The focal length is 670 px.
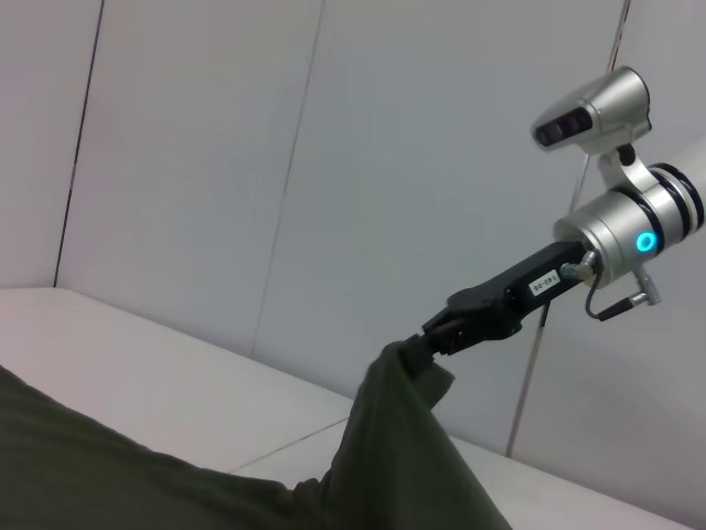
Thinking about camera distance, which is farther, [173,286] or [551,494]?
[173,286]

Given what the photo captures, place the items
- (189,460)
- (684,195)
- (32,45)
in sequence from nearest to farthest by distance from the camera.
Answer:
(684,195)
(189,460)
(32,45)

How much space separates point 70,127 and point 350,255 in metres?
0.505

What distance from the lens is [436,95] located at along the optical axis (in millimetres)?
827

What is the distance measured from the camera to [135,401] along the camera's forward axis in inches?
27.67

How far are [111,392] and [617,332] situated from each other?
54.6 cm

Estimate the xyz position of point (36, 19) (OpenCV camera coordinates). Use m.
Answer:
(-0.433, -0.352, 0.954)

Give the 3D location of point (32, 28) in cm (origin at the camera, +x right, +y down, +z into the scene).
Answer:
(-43.8, -33.8, 95.1)

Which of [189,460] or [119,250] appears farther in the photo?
[119,250]

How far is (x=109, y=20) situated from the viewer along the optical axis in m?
1.046

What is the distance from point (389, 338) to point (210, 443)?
297mm

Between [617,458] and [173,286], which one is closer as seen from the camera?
[617,458]

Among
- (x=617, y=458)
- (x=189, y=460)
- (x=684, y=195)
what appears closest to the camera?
(x=684, y=195)

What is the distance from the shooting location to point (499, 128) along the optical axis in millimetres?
792

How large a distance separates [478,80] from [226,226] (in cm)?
40.5

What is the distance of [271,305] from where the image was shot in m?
0.943

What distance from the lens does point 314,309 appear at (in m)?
0.913

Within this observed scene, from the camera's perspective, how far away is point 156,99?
1.016 m

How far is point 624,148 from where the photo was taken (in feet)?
1.677

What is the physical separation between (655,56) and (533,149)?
0.502 feet

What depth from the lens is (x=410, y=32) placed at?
33.07 inches

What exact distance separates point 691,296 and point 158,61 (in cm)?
78.6

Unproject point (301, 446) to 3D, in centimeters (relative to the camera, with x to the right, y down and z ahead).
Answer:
(-4.5, 18.0, 68.4)
